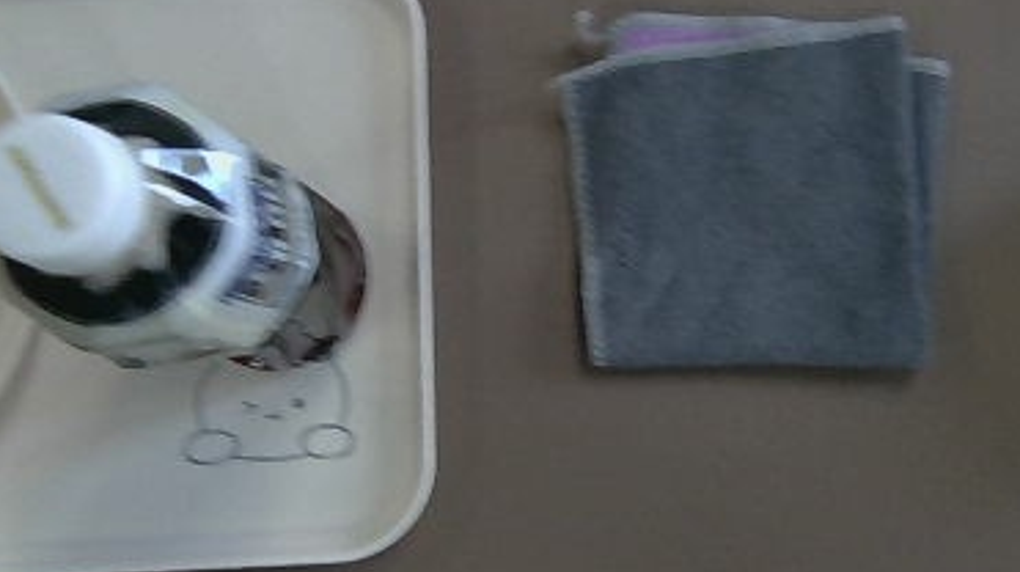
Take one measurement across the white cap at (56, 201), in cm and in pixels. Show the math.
True size ≈ 3.1 cm
Edges: (34, 268), (83, 122)
Size in the image = sqrt((83 - 34)^2 + (268 - 122)^2) = 154 px
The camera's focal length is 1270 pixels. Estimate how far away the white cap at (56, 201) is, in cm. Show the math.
Distance from the camera = focal length * true size / size in the image = 1270 * 3.1 / 154 = 25.6 cm
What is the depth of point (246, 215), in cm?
29.3
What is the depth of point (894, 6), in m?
0.473
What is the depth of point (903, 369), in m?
0.466
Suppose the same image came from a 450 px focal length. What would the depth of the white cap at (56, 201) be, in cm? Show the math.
Distance from the camera = focal length * true size / size in the image = 450 * 3.1 / 154 = 9.1 cm
